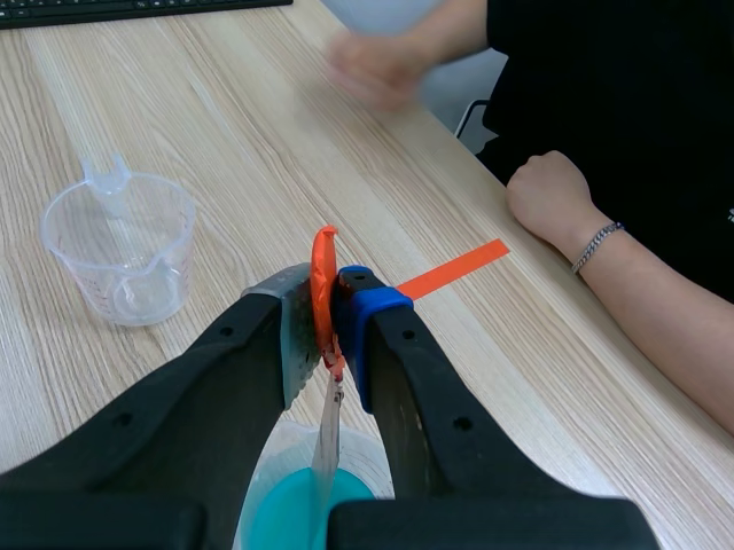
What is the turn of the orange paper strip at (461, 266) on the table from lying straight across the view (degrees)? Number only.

33

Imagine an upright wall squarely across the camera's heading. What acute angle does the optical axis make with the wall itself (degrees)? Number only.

35

